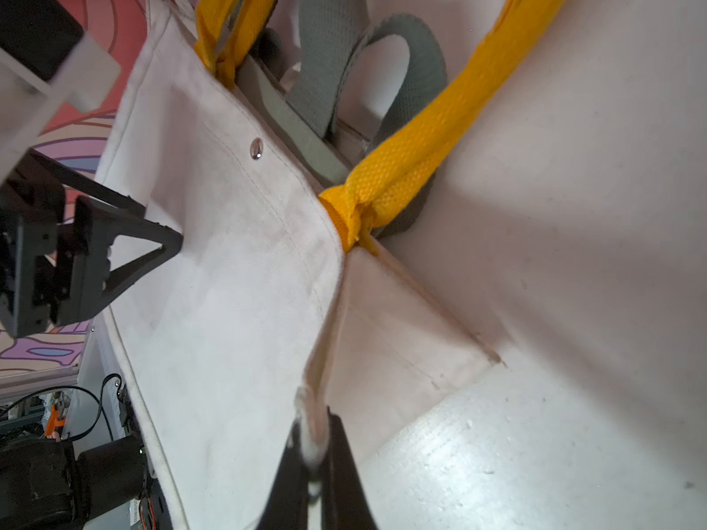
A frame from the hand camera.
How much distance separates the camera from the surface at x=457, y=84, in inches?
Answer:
4.1 in.
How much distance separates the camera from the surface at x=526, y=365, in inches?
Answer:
5.1 in.
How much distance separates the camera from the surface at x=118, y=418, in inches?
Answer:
14.4 in.
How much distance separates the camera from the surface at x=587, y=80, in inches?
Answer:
4.7 in.
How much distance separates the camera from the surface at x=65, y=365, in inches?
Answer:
21.1 in.
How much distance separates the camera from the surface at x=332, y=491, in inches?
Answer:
2.7 in.
